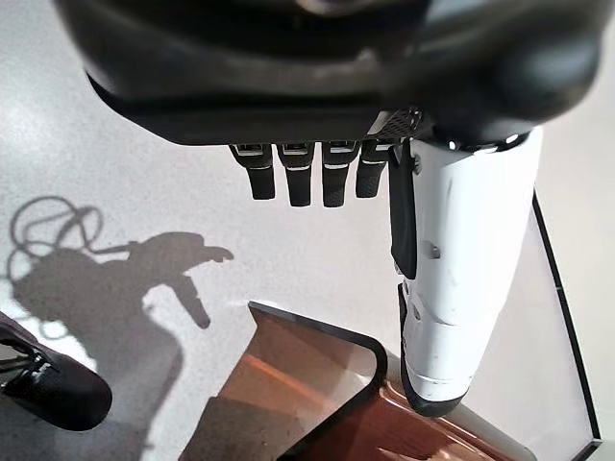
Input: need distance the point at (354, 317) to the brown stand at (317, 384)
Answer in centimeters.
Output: 16cm.
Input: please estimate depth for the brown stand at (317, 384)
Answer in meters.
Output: 0.60m.
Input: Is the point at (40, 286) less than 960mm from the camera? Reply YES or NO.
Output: YES.
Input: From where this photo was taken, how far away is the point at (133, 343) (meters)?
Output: 0.44m.
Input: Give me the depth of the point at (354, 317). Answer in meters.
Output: 0.70m.
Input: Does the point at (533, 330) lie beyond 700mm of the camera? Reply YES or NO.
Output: YES.
